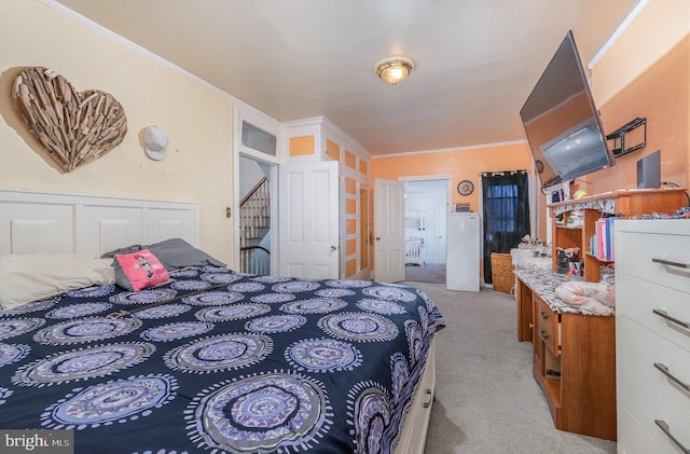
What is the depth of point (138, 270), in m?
1.667
